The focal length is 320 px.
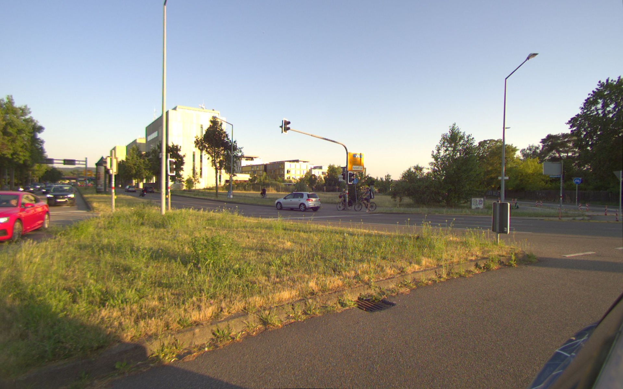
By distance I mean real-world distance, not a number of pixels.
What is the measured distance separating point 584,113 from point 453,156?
43923mm

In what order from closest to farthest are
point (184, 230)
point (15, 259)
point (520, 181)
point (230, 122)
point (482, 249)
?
point (15, 259), point (482, 249), point (184, 230), point (230, 122), point (520, 181)

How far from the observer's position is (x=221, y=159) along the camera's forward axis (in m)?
43.0

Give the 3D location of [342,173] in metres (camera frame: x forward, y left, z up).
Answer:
(26.28, -2.88, 1.36)

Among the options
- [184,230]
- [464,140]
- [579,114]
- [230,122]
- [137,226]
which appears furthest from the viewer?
[579,114]

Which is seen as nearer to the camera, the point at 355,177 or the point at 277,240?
the point at 277,240

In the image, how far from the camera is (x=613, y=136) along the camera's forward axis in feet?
161

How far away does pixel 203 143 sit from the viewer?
148 feet

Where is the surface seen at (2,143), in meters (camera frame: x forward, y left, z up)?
(45.34, 42.86, 6.38)

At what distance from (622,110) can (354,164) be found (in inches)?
1848

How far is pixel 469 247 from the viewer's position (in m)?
7.28

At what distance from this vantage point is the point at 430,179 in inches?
1183

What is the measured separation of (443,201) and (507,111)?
39.2 ft

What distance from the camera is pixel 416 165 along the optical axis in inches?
1240

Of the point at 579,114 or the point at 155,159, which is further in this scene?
the point at 155,159

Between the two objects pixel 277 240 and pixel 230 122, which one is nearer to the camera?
pixel 277 240

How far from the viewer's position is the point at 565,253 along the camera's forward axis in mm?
7903

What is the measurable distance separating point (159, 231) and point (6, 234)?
13.3 ft

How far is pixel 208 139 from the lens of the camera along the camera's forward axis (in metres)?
43.3

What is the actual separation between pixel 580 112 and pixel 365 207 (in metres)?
52.9

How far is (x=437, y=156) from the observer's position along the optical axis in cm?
3034

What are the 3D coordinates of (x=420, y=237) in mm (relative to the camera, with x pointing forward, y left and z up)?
(8700, -3058, -1208)

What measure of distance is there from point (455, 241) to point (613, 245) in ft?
17.3
